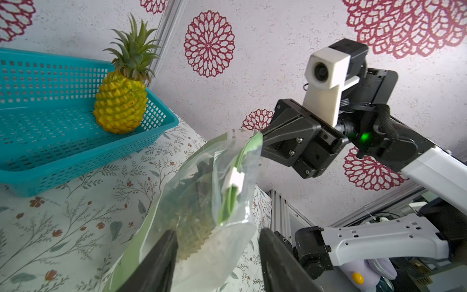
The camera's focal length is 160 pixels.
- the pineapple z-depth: 378 millimeters.
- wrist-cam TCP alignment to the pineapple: 230 millimeters left / 4 millimeters up.
